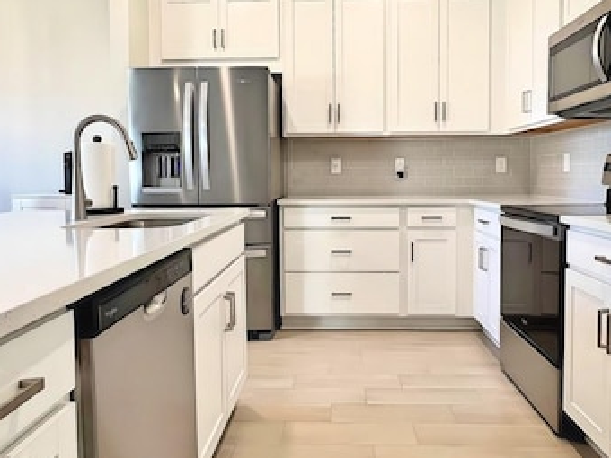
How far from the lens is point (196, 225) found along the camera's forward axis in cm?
166

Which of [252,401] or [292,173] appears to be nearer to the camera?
[252,401]

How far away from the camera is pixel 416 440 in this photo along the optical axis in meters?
2.15

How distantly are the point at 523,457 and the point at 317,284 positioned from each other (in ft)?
5.90

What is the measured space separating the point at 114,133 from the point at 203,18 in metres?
1.04

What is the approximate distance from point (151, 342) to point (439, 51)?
3.09 meters

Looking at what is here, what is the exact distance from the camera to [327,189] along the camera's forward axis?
409 centimetres

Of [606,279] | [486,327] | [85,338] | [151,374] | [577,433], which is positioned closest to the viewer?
[85,338]

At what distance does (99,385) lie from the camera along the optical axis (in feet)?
3.10

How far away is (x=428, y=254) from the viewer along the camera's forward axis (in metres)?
3.50

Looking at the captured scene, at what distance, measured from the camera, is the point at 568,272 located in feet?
6.60

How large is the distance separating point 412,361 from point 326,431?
961 mm

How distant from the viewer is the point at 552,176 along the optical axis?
11.5ft

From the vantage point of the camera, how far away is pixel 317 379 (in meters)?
2.80

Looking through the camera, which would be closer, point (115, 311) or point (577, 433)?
point (115, 311)

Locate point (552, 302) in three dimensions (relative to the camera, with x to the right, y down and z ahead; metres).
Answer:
(0.99, 0.29, 2.14)

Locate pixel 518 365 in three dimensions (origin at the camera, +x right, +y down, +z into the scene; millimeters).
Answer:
(1018, 644, 2573)

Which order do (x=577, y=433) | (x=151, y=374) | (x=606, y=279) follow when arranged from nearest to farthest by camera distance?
(x=151, y=374), (x=606, y=279), (x=577, y=433)

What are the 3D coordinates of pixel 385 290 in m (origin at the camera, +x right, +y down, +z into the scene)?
(0.53, 0.39, 3.54)

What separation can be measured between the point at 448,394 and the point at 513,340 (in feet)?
1.38

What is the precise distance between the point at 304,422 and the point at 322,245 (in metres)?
1.43

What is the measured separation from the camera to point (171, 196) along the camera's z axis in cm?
343
